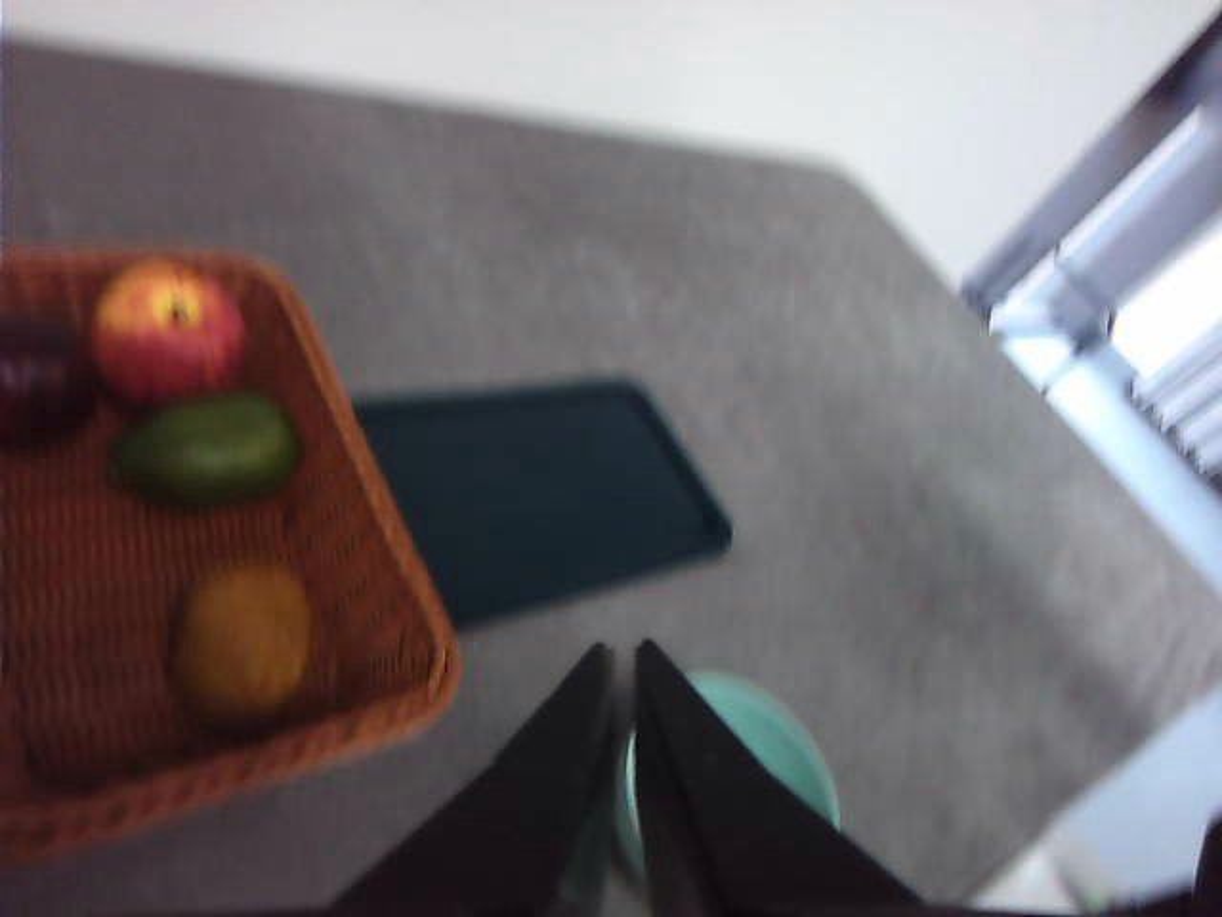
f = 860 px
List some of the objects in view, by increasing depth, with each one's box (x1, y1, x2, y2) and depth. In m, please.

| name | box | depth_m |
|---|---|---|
| brown tray | [0, 248, 460, 862] | 0.354 |
| orange fruit | [170, 564, 311, 728] | 0.358 |
| dark purple fruit | [0, 313, 99, 445] | 0.390 |
| green avocado | [111, 394, 300, 506] | 0.407 |
| red apple | [92, 262, 246, 405] | 0.413 |
| mint green cup | [615, 671, 840, 883] | 0.470 |
| dark green tray | [357, 380, 731, 627] | 0.548 |

